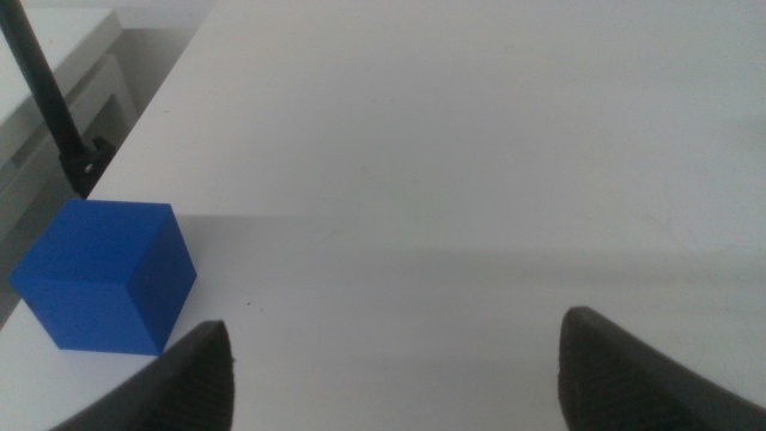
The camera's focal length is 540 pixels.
the blue cube at column 105, row 278 left-right relation to gripper = left
forward distance from the fingertips along the tool axis to the blue cube at column 105, row 278 (centimetres) = 8.9
